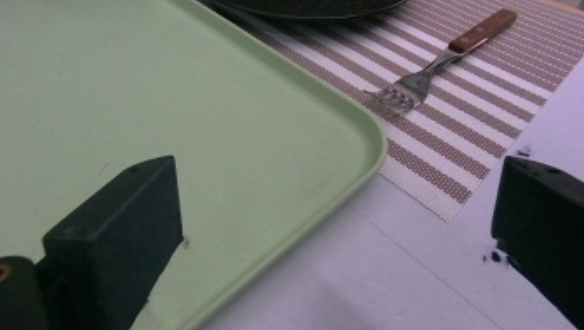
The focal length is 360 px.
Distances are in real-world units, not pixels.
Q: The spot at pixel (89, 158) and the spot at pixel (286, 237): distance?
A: Approximately 11.5 centimetres.
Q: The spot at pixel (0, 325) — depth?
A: Approximately 4.9 centimetres.
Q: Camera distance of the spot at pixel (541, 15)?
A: Approximately 33.2 centimetres.
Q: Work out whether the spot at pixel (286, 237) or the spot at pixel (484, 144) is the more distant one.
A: The spot at pixel (484, 144).
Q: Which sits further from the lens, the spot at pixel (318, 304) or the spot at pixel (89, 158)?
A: The spot at pixel (89, 158).
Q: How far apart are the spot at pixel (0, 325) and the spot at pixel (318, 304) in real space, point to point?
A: Approximately 12.2 centimetres.
